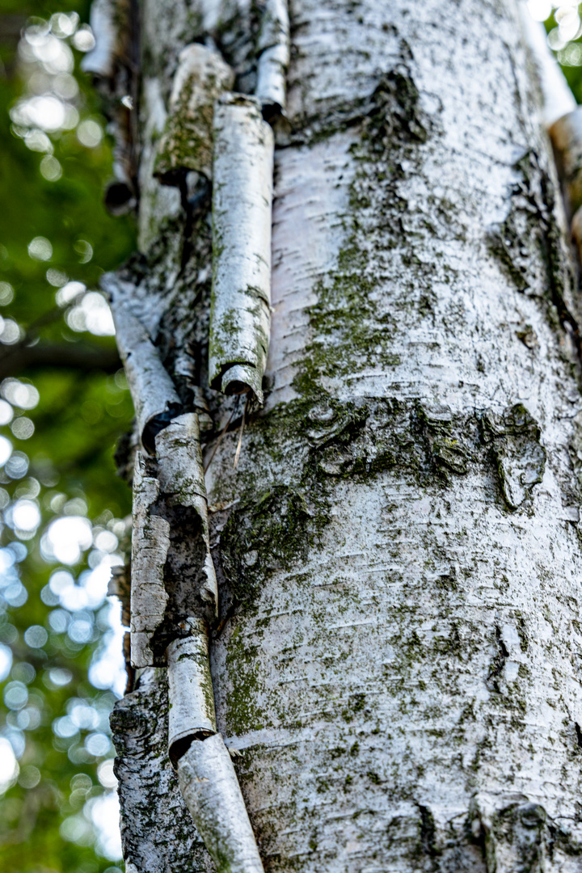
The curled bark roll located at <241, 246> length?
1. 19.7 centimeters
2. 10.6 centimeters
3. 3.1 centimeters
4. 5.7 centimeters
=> 1
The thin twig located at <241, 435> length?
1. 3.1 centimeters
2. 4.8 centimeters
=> 2
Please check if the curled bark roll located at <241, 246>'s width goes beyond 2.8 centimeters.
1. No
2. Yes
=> 2
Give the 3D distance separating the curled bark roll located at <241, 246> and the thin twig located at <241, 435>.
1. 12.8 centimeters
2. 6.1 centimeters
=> 1
